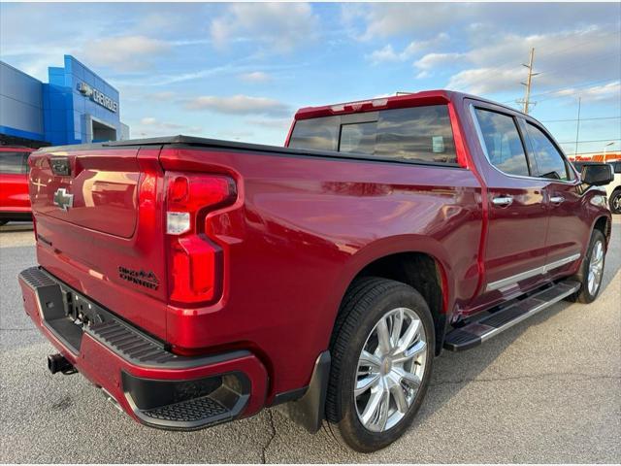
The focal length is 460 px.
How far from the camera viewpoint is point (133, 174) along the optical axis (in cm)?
182

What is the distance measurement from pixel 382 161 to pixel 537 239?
1.92 meters

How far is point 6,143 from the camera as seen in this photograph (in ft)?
90.5

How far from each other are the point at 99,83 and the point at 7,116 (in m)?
11.3

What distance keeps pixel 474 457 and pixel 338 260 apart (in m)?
1.30

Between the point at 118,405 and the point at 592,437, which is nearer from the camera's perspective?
the point at 118,405

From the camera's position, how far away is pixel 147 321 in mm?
1831

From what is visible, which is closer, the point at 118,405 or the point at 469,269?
the point at 118,405

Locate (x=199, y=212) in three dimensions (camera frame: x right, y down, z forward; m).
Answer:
(-0.39, -0.07, 1.64)

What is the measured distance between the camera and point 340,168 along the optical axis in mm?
2080

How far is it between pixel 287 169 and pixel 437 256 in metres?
1.16

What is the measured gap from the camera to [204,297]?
167 centimetres

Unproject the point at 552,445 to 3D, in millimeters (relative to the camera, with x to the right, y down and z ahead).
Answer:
(1297, 1136, 2477)

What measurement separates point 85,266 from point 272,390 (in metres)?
1.11

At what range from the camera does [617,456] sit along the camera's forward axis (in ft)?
7.81

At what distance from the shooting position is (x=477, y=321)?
128 inches

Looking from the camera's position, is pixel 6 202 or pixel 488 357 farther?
pixel 6 202

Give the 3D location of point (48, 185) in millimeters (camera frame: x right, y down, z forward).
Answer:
(-1454, -261, 2561)

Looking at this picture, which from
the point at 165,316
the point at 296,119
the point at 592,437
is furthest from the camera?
the point at 296,119

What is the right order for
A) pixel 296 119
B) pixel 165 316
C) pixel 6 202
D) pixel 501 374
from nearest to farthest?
pixel 165 316
pixel 501 374
pixel 296 119
pixel 6 202

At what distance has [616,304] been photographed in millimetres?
5238

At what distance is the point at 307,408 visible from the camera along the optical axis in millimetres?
2066

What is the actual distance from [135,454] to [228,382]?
898 mm
